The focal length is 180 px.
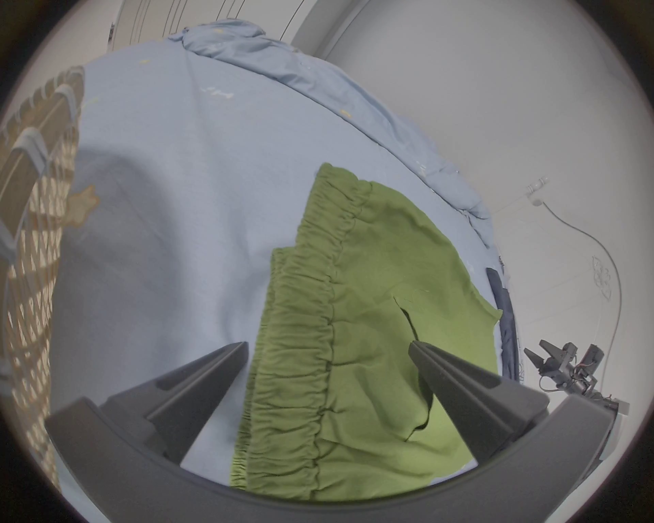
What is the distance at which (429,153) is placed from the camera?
0.425 metres

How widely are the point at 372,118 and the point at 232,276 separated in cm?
47.7

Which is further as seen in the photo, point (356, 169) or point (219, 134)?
point (356, 169)

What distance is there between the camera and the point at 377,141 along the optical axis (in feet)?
1.166

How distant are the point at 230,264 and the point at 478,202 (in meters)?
0.868

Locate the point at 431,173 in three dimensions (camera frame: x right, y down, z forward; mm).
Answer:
(288, -245, 414)

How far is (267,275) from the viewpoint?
0.109 m

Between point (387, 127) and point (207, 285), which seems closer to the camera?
point (207, 285)

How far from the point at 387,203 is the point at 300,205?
0.076m

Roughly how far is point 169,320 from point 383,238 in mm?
144

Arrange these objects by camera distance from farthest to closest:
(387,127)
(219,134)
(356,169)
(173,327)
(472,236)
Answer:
(472,236), (387,127), (356,169), (219,134), (173,327)

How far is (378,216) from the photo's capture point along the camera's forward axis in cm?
11.2

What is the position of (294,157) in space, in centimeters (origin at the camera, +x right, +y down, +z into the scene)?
(-3.6, -11.4, 17.4)

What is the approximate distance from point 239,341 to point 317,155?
21.3cm

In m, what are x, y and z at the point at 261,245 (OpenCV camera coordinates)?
(-0.044, -0.011, 0.115)

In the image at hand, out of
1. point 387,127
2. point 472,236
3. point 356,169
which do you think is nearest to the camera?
point 356,169

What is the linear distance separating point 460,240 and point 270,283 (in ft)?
1.617

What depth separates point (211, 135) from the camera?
0.126 metres

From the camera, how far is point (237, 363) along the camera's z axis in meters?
0.074

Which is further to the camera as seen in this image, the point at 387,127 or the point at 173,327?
the point at 387,127

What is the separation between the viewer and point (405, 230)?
5.03 inches

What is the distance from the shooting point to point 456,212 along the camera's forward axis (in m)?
0.535

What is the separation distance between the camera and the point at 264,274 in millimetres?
108
